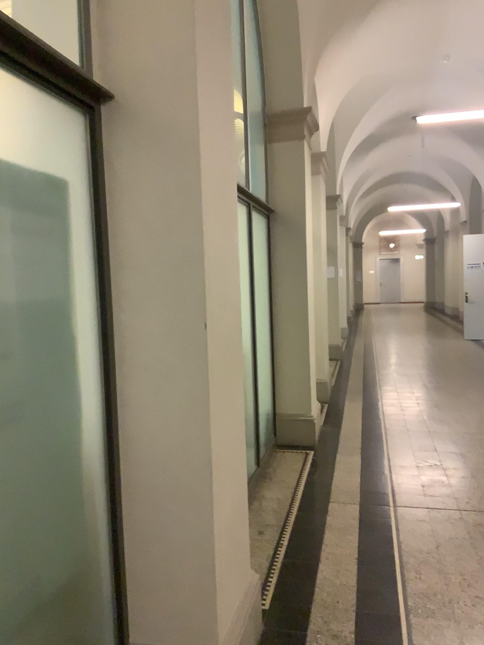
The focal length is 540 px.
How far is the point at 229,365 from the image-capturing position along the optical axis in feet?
6.47

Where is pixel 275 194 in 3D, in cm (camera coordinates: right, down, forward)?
(30, -108, 479)

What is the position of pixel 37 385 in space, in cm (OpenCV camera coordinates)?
(-55, 19, 147)

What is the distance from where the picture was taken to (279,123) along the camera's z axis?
4.80 metres

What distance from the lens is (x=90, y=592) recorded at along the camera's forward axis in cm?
172

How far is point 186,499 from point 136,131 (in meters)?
1.24

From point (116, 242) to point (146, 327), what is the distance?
1.00ft

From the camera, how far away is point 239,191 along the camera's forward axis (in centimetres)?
396

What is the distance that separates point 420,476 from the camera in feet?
13.3

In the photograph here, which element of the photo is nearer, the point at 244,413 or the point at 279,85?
the point at 244,413

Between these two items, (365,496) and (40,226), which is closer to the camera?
(40,226)

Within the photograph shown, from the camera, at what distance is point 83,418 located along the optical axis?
5.66 feet

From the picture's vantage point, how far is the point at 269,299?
15.9 ft

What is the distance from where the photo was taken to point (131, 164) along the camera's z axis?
179 cm

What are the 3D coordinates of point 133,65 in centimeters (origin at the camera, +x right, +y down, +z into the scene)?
(-35, -82, 176)

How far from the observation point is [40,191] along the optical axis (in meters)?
1.49

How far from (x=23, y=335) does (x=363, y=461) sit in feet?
11.7

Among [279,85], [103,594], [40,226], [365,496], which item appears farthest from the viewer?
[279,85]

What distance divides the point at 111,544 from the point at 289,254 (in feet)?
11.5

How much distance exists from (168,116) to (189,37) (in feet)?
0.92

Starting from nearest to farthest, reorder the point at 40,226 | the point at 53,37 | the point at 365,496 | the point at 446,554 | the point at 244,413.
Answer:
the point at 40,226
the point at 53,37
the point at 244,413
the point at 446,554
the point at 365,496

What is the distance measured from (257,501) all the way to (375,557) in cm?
100

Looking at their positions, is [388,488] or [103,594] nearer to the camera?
[103,594]
